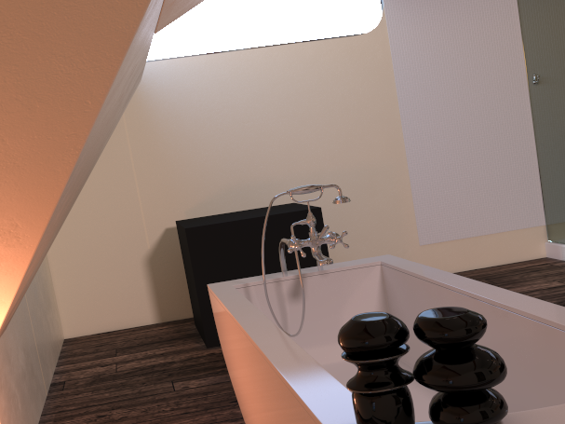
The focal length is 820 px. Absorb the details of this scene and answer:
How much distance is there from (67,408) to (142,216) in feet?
7.00

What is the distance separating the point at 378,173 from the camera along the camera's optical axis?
6428mm

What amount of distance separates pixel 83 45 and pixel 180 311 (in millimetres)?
4710

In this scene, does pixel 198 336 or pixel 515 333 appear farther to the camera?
pixel 198 336

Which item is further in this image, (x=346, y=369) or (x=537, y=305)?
(x=346, y=369)

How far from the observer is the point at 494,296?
7.97ft

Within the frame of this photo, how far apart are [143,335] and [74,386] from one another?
1167mm

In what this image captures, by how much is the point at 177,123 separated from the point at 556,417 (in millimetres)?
4955

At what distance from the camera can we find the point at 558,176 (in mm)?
6419

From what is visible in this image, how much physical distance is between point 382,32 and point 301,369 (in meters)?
4.86

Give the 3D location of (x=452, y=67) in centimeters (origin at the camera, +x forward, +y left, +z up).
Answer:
(651, -132, 111)

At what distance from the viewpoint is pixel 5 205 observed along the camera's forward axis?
211cm

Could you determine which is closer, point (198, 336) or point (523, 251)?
point (198, 336)

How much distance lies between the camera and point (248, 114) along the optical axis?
20.4 ft

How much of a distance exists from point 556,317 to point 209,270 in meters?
3.21

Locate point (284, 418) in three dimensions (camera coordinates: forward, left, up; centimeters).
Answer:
(199, 0, -50)

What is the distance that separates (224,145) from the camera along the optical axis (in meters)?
6.18

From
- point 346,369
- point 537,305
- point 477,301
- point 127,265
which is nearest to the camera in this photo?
point 537,305

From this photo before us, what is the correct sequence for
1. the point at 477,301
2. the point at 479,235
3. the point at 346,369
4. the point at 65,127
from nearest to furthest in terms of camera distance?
1. the point at 65,127
2. the point at 477,301
3. the point at 346,369
4. the point at 479,235

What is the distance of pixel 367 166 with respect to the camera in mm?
6407

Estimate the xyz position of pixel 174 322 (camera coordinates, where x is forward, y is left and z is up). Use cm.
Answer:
(609, 81, -83)

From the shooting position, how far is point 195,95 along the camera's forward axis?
6.12m

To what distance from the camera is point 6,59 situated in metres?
1.61
